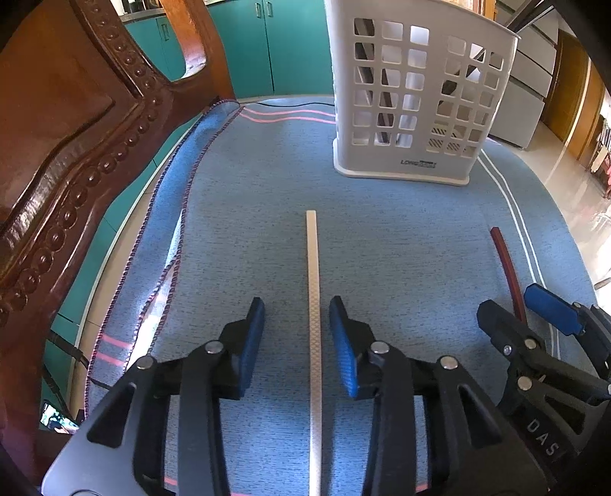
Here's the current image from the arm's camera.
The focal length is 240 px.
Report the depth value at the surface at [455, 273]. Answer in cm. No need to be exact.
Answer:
13 centimeters
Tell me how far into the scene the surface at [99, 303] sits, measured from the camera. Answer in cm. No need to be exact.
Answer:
62 centimeters
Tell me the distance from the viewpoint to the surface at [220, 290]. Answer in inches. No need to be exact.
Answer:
5 inches
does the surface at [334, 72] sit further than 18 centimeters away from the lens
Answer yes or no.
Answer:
no
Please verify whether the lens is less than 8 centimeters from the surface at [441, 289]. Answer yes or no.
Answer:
no
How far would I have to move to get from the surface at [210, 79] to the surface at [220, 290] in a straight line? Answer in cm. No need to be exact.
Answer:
20 centimeters
